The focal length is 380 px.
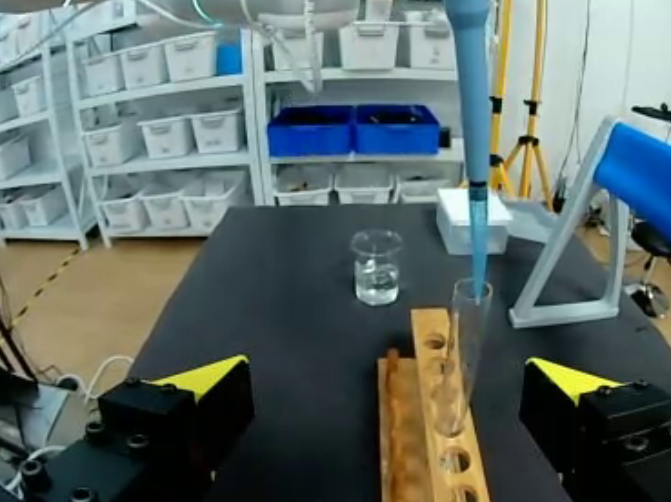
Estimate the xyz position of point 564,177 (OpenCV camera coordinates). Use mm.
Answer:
(1618, -518, 2346)

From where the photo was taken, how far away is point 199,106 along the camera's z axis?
7.375 feet

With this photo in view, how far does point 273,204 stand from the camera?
81.33 inches

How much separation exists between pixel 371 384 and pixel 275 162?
71.34 inches

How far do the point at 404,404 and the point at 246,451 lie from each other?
0.158 metres

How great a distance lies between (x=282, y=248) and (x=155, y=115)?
2.183 m

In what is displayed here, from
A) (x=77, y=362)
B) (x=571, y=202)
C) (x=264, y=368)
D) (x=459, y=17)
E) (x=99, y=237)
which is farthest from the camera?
(x=99, y=237)

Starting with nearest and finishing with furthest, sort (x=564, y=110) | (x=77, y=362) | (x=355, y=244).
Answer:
(x=355, y=244)
(x=77, y=362)
(x=564, y=110)

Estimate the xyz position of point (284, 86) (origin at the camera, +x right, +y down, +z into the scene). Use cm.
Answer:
(-34.1, -101.4, 223.0)

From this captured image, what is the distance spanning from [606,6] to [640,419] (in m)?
2.924

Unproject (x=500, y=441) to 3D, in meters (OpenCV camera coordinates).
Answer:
(0.150, 0.184, 0.308)

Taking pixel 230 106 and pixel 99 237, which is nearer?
pixel 230 106

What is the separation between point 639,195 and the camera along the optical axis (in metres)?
0.258

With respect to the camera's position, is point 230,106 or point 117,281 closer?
point 117,281

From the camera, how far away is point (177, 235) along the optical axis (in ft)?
7.161

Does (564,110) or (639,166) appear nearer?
(639,166)

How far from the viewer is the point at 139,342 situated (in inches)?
59.69

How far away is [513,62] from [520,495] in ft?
7.850

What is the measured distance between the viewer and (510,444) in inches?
11.89

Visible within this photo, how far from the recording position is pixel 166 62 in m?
1.726

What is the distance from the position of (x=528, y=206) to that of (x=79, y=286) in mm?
2271

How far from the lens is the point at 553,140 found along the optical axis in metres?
2.232

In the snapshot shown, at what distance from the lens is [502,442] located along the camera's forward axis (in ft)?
1.001
